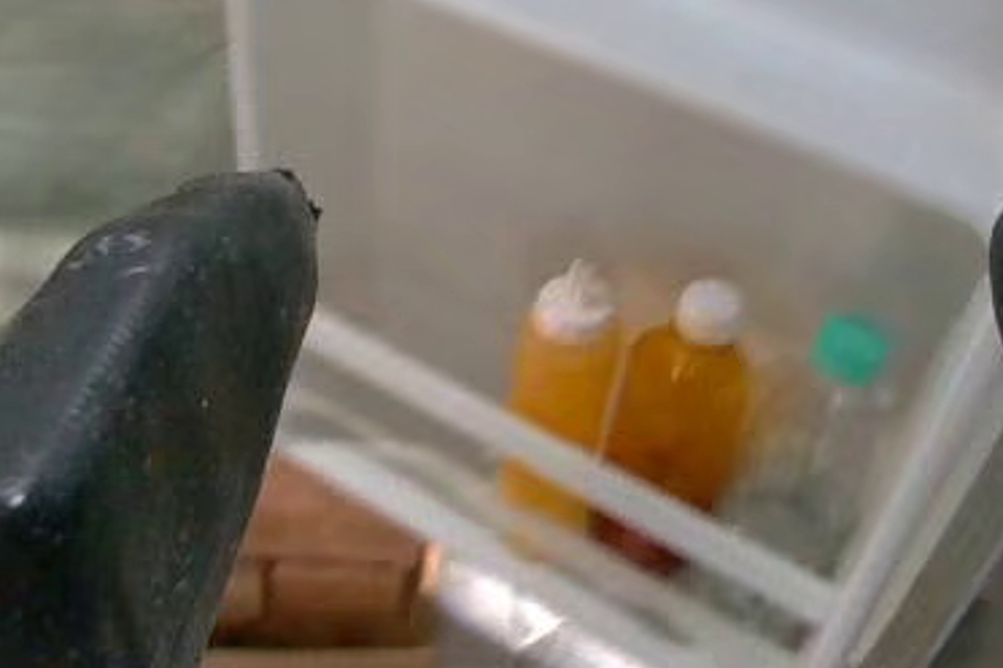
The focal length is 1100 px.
Quick check: the white cap near (x=710, y=305) wider than 7 cm? (yes/no)
Answer:
No
Before the grasp: does the green cap near (x=847, y=354) fit within a 2 cm grip aperture? (yes/no)
Answer:
No
What's the depth to the yellow squeeze bottle near (x=567, y=348)? Measure in centimeters. A rough figure will do. Digits only.
Answer:
53
